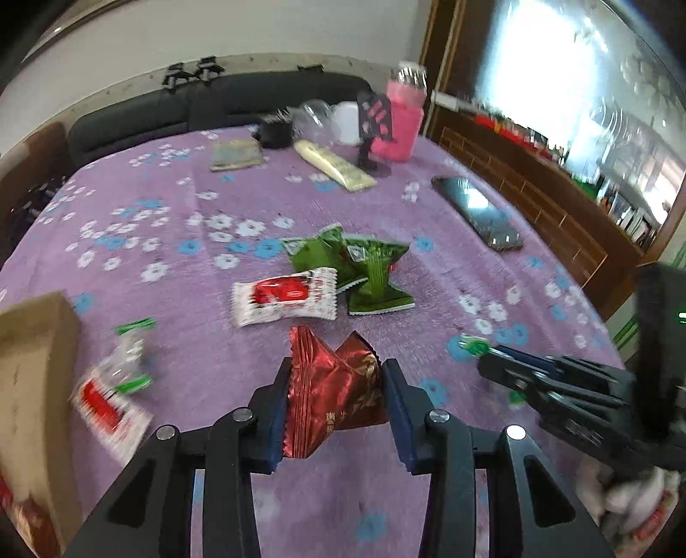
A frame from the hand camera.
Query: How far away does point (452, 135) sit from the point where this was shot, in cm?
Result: About 100.9 centimeters.
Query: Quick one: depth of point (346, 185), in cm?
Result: Somewhere near 31.1 centimeters.
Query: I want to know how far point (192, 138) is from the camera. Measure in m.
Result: Its depth is about 0.406 meters.
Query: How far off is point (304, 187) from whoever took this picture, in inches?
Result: The depth is 12.1 inches.
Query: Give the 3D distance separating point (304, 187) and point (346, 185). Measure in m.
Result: They're about 0.053 meters apart.
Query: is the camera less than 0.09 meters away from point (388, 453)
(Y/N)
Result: N.
